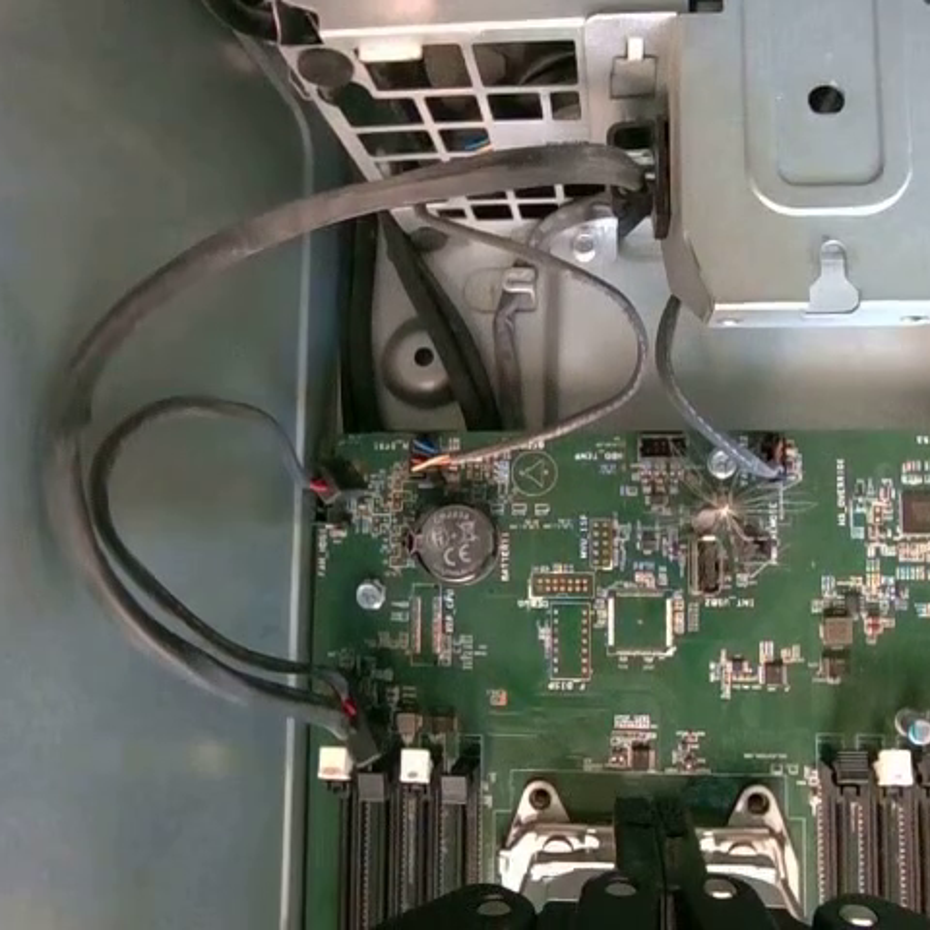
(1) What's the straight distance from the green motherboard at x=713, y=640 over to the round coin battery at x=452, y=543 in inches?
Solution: 2.9 inches.
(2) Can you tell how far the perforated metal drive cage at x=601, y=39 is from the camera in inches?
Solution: 5.5 inches.
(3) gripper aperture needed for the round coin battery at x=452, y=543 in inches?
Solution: 0.9 inches.
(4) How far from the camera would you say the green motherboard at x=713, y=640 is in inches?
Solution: 7.9 inches.
